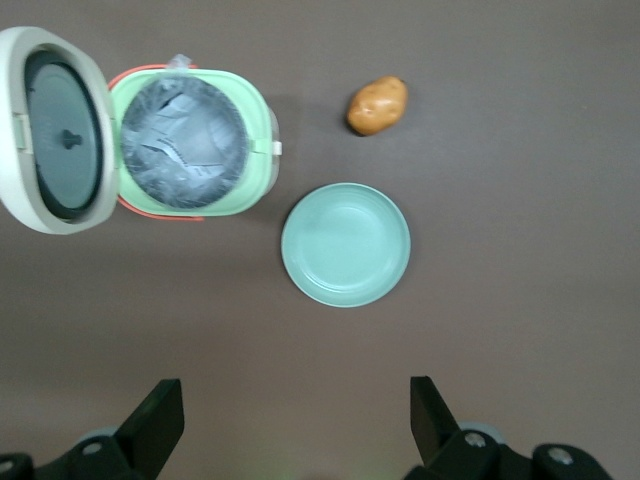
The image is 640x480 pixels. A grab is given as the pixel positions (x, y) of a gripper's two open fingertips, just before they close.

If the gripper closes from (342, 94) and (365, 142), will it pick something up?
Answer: No

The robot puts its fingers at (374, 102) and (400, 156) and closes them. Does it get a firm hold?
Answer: No

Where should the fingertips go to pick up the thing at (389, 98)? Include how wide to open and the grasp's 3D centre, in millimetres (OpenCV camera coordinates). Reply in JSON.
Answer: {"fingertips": [[363, 80], [389, 135]], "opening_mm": 85, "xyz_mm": [75, -192, 558]}

